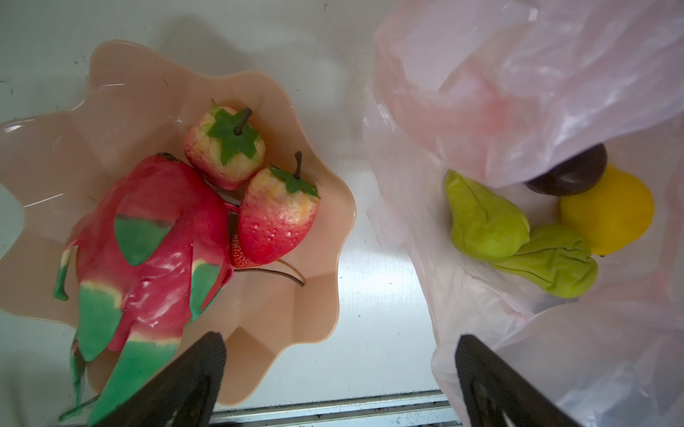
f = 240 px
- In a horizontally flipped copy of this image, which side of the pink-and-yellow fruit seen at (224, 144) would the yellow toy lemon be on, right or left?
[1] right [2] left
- 2
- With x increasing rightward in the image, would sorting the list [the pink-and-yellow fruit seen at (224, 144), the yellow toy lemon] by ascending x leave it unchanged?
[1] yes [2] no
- 1
